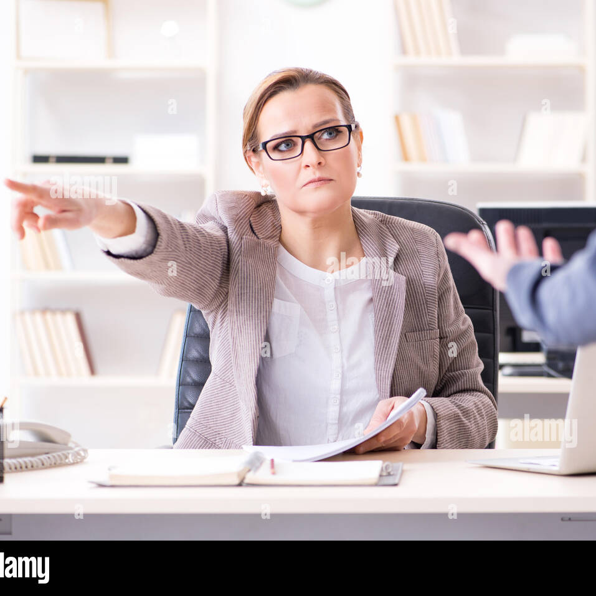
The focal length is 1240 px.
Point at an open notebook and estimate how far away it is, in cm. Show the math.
Location: (251, 473)
Opposite edges: (90, 480), (401, 471)
Size in the image = sqrt((401 - 90)**2 + (480 - 471)**2) = 311 px
Physical size ~ 37.7 cm
Depth = focal length * physical size / size in the image = 1240 * 37.7 / 311 = 150.3 cm
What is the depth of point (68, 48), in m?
3.669
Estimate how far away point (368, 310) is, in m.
2.038
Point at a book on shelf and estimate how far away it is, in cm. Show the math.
Location: (79, 159)
Opposite edges: (31, 159), (128, 159)
Size in the image = 128 - 31 = 97 px
Physical size ~ 28.6 cm
Depth = focal length * physical size / size in the image = 1240 * 28.6 / 97 = 365.6 cm
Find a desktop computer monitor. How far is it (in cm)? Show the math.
Location: (543, 226)
Opposite edges: (501, 350), (561, 202)
Size in the image = sqrt((561 - 501)**2 + (350 - 202)**2) = 160 px
Physical size ~ 37.8 cm
Depth = focal length * physical size / size in the image = 1240 * 37.8 / 160 = 292.9 cm
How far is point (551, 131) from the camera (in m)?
3.610
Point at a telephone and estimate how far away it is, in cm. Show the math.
Location: (38, 446)
Opposite edges: (3, 443), (86, 450)
Size in the image = sqrt((86 - 3)**2 + (450 - 443)**2) = 83 px
Physical size ~ 11.0 cm
Depth = focal length * physical size / size in the image = 1240 * 11.0 / 83 = 164.3 cm
